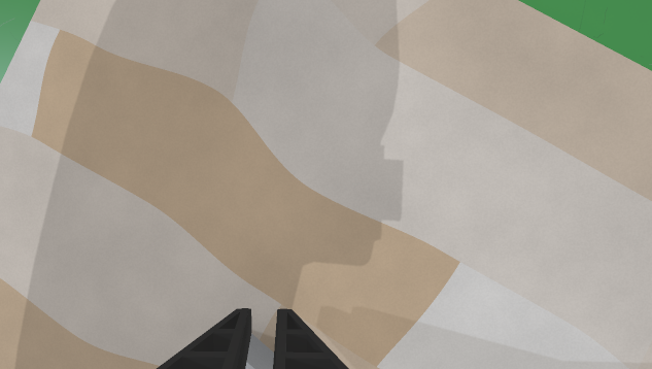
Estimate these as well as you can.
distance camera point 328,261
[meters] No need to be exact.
Roughly 0.17 m
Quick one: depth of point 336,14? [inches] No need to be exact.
Roughly 7 in
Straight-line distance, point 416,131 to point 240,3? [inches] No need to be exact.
Roughly 4 in
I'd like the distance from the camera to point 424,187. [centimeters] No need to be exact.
Roughly 17 cm
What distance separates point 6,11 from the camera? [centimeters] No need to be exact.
Roughly 18 cm
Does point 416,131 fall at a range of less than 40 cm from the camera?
Yes
